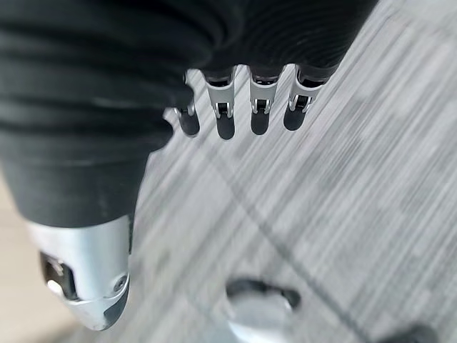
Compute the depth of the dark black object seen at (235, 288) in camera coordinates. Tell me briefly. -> It's about 55.9cm away.
